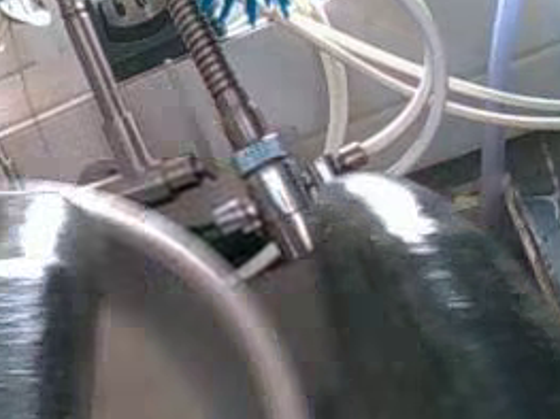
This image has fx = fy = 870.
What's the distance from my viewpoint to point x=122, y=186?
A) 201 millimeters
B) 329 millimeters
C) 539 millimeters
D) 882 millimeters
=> C)
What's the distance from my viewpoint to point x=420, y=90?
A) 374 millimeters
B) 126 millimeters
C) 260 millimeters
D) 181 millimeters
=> A)
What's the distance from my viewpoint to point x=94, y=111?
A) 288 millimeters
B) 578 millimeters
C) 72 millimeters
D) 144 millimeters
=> B)
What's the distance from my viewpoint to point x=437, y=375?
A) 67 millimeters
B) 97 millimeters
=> A)
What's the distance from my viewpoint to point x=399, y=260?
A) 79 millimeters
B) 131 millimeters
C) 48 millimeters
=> A)
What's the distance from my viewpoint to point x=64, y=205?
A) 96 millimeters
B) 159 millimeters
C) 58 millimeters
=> A)
